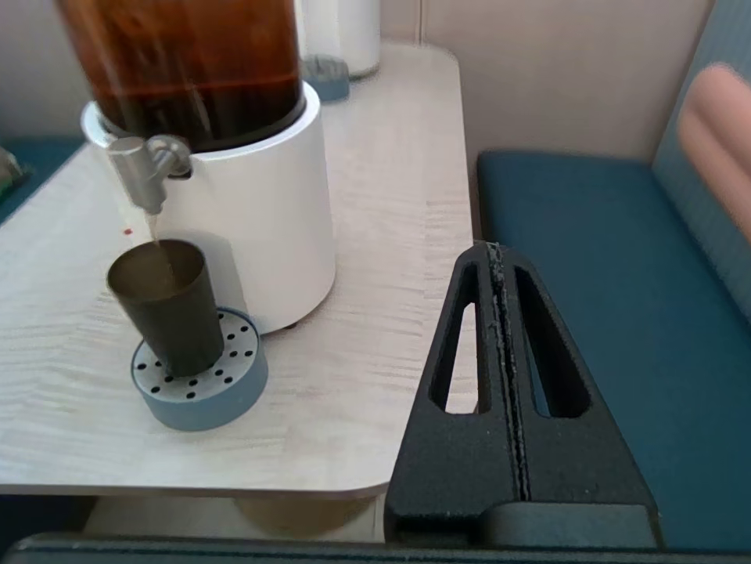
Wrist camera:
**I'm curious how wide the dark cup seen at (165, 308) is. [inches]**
2.8 in.

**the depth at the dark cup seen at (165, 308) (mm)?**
411 mm.

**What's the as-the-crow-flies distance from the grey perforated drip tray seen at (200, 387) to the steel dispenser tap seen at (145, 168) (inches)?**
8.2 in.

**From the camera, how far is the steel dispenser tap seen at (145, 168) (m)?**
0.371 m.

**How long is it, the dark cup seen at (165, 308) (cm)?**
12.7 cm.

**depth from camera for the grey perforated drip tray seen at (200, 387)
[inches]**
18.5 in.

